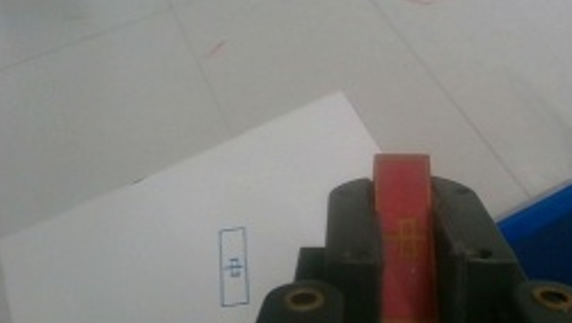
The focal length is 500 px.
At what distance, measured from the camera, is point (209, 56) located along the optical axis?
24.6 cm

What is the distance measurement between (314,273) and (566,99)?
0.17 meters

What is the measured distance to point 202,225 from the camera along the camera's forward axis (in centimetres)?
19.4

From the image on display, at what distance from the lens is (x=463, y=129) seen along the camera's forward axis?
0.20 metres

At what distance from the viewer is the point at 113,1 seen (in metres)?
0.28

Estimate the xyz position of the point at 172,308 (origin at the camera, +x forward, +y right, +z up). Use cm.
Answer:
(17.8, -3.9, -5.2)

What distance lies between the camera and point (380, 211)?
93mm

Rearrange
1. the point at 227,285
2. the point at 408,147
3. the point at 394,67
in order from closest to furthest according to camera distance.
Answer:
the point at 227,285 → the point at 408,147 → the point at 394,67

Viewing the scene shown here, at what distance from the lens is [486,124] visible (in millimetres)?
200

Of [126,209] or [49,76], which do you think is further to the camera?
[49,76]

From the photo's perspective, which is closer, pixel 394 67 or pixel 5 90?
pixel 394 67

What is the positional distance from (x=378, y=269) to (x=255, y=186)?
0.13 m

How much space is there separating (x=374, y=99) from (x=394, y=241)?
0.14 meters

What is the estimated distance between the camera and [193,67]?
244 millimetres

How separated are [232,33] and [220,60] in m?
0.02

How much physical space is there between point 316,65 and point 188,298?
0.12 meters

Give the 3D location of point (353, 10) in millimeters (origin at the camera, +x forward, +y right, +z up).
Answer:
(250, 34, 75)

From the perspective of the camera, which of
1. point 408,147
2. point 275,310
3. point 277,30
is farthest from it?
point 277,30

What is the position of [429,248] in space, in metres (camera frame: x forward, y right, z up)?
(0.088, 0.026, -0.016)

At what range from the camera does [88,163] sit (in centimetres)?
22.2

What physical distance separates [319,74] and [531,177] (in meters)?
0.10

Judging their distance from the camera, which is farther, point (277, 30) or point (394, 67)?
point (277, 30)

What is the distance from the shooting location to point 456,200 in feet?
0.30
